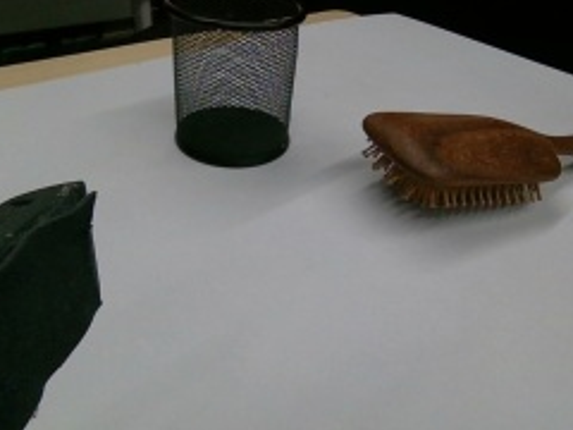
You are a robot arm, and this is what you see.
How far is the spot at 399,266 beyond the spot at 22,390 as seen from the camera? Answer in a sentence. Behind the spot at 22,390, at a greater camera distance, sits the spot at 399,266, by 8.5 in.
Does the spot at 130,414 appear deeper in the image than the spot at 368,263? Reply YES or NO. NO
Tell me how far into the scene the spot at 235,216 sits, measured from the camera. Answer in a sentence. The spot at 235,216 lies at roughly 12.3 in from the camera.
